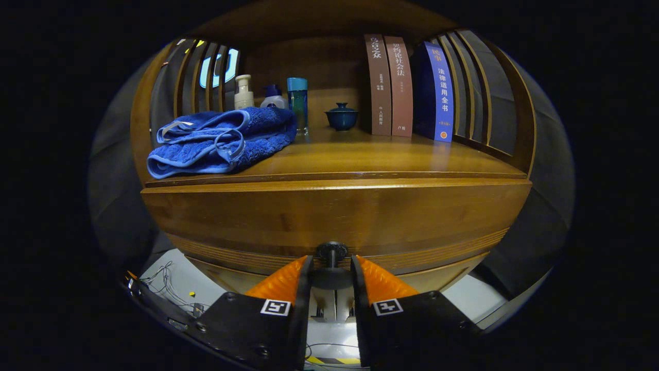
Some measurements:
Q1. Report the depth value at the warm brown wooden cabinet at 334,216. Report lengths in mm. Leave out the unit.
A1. 116

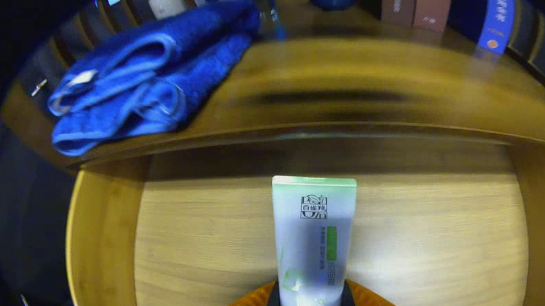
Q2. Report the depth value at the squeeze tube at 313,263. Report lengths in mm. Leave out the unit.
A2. 95

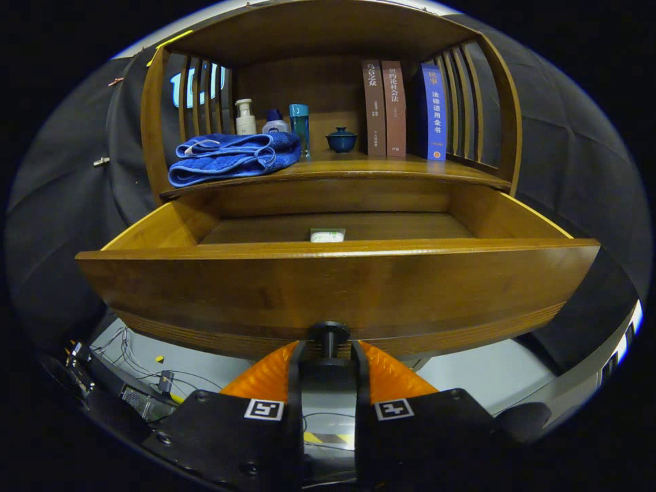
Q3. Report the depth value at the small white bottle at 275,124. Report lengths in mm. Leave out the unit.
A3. 416

